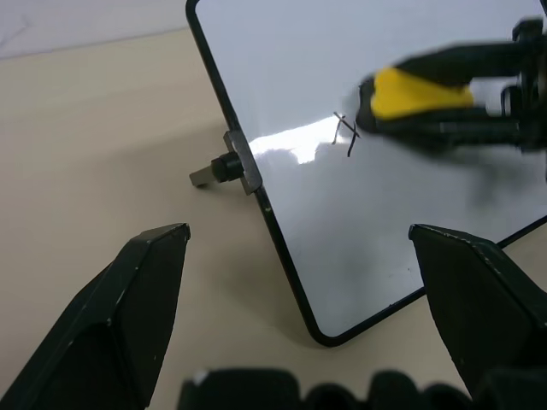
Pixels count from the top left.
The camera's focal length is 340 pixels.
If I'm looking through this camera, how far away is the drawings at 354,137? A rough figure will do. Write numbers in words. Nineteen centimetres
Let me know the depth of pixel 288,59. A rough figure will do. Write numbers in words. Eighteen centimetres
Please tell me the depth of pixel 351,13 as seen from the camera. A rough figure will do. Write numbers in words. Twenty centimetres
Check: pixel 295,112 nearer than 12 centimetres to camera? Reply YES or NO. NO
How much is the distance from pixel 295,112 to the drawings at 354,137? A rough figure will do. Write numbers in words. Four centimetres
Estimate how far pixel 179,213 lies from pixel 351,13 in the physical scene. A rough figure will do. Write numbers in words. Seventeen centimetres
